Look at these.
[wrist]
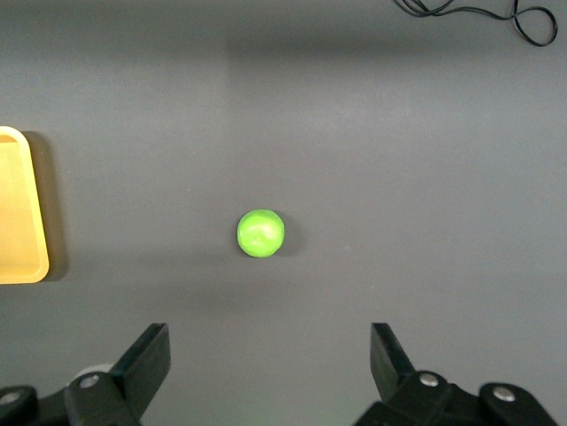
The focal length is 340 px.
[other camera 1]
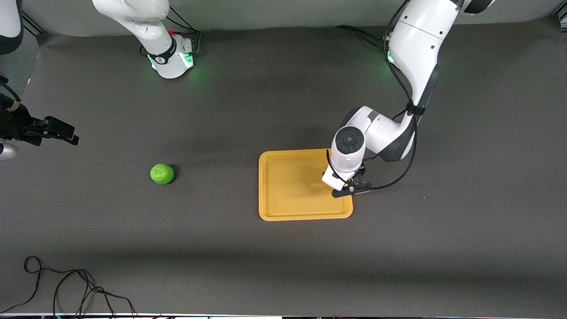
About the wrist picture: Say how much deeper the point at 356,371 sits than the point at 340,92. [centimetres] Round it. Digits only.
9

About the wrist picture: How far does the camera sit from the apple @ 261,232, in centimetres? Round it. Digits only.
54

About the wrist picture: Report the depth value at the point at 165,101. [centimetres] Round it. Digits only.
57

